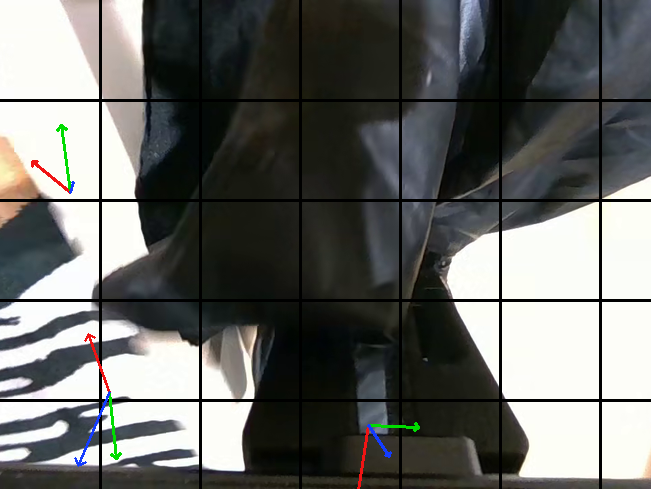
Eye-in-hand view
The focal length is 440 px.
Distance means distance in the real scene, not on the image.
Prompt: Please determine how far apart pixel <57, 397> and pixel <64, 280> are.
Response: 24.5 cm

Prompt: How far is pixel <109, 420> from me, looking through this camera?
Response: 73.9 cm

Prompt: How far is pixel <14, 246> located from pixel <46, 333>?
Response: 15.0 cm

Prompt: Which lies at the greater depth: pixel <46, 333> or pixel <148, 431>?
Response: pixel <148, 431>

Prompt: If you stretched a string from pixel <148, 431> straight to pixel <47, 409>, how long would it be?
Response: 17.0 cm

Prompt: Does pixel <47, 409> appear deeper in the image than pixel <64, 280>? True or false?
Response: true

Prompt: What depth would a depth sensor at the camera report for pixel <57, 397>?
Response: 70.5 cm

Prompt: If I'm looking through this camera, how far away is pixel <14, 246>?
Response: 56.4 cm

